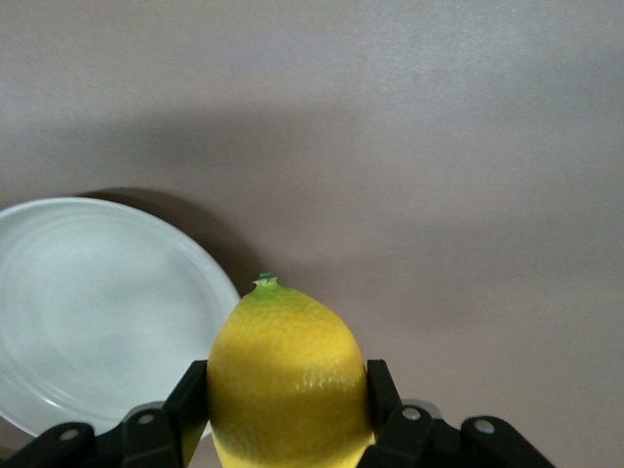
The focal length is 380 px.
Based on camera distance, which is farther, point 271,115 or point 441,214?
point 441,214

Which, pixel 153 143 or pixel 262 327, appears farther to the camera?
pixel 153 143

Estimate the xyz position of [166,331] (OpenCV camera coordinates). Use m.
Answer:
(-0.104, 0.067, 0.264)

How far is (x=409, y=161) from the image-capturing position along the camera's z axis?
0.766 ft

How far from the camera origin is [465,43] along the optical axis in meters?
0.212

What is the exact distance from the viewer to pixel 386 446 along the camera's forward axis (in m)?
0.092

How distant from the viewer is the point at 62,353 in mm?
269

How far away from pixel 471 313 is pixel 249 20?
237 mm

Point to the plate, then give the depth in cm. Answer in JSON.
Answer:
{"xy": [88, 311], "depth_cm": 25.9}

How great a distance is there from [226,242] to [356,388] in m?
0.147

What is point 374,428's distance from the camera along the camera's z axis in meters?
0.133

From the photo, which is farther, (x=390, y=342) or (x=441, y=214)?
(x=390, y=342)

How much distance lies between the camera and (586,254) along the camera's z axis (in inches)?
10.01

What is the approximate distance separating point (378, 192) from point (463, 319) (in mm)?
114

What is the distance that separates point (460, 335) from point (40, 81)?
0.317m

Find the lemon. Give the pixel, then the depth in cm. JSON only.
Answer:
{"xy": [287, 374], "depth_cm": 12.3}

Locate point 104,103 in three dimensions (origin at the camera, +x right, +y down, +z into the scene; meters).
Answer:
(-0.124, -0.078, 0.221)

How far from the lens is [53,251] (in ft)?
0.795

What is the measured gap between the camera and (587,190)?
0.240 m
